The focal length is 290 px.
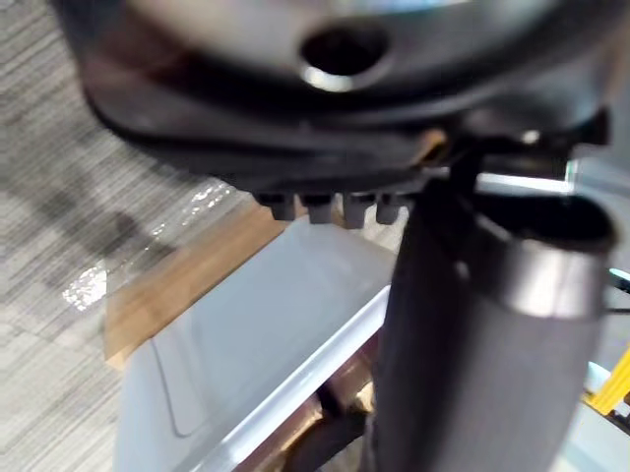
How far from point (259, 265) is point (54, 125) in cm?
42.7

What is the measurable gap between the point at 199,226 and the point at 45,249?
0.287m

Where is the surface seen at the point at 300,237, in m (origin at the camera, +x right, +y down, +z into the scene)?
(-0.047, -0.024, 0.506)

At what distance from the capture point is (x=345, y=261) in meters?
0.410

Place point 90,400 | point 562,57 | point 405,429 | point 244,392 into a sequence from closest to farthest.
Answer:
point 562,57 < point 405,429 < point 244,392 < point 90,400

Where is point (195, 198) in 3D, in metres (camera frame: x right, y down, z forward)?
(-0.314, -0.126, 0.700)

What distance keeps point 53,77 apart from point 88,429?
933 mm

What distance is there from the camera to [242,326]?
0.434m

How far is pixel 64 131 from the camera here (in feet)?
1.689

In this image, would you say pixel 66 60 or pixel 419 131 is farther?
pixel 66 60

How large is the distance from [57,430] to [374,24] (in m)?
1.193

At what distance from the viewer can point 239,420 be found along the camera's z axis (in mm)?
336

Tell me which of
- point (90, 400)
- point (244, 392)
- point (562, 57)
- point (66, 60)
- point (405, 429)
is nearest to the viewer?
point (562, 57)

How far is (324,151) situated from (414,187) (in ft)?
0.080

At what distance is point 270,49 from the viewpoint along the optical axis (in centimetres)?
4.1

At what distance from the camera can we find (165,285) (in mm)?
629

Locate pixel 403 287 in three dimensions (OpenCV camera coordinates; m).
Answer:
(0.016, 0.008, 0.063)

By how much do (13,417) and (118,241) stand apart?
21.52 inches

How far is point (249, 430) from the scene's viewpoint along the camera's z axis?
32.5cm

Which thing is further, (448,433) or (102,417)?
(102,417)

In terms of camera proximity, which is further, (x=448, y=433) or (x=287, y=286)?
(x=287, y=286)

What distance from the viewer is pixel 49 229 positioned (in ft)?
1.877

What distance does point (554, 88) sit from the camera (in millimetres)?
43
